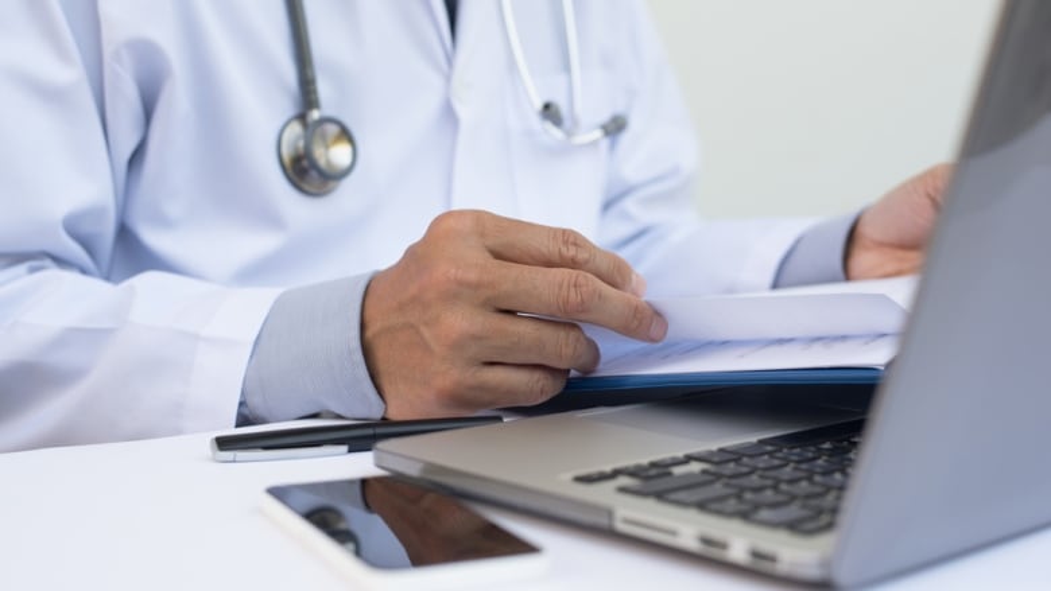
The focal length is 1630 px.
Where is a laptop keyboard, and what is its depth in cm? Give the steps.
Pixel: (753, 477)
Edge pixels: (576, 479), (848, 474)
Size in pixels = sqrt((848 - 576)**2 + (479 - 474)**2) = 272 px
True size ~ 11.2 cm
Distance from the camera = focal length * true size / size in pixels = 1630 * 11.2 / 272 = 67.1 cm
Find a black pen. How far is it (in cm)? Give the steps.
Pixel: (328, 438)
Edge pixels: (212, 451), (500, 419)
Size in pixels = sqrt((500 - 212)**2 + (451 - 419)**2) = 290 px
True size ~ 14.9 cm
Distance from the camera = focal length * true size / size in pixels = 1630 * 14.9 / 290 = 83.7 cm
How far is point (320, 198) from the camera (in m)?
1.243
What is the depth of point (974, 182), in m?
0.556
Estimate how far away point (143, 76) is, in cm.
115.9
